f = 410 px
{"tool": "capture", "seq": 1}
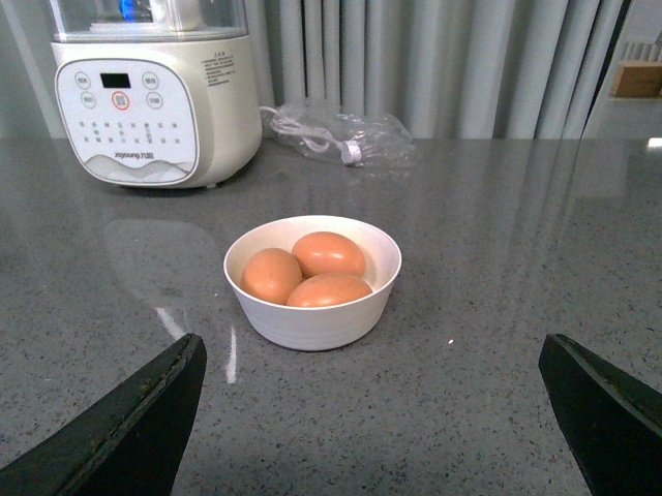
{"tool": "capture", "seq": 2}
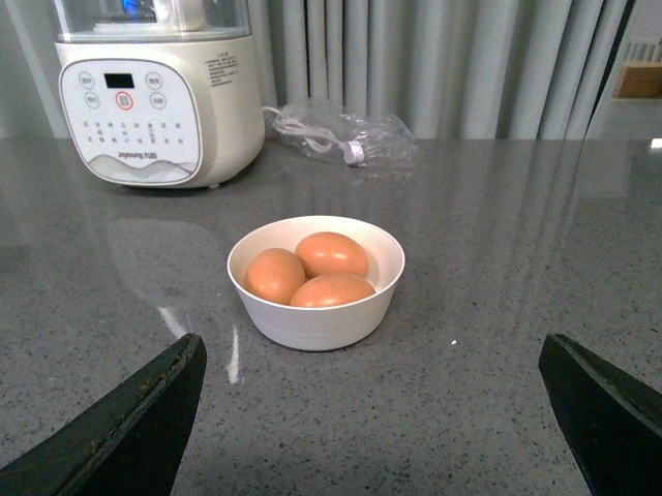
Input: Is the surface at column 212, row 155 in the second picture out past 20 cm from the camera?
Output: yes
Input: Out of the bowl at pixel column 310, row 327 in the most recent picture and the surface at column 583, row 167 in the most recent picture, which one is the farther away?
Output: surface at column 583, row 167 in the most recent picture
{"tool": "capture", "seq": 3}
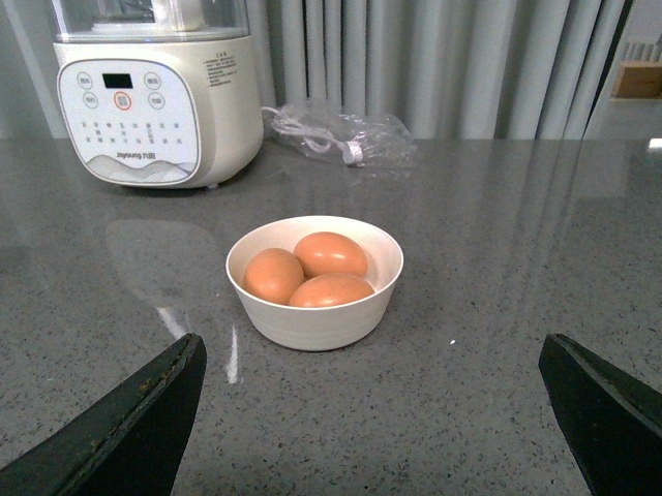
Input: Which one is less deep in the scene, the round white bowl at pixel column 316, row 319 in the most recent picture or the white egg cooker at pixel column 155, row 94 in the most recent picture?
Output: round white bowl
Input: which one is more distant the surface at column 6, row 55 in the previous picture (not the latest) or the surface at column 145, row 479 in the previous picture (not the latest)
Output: surface at column 6, row 55 in the previous picture (not the latest)
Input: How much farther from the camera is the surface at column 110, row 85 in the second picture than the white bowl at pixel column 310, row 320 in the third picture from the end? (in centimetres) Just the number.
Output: 17.6
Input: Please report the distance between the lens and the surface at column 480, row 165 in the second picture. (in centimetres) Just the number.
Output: 56.9
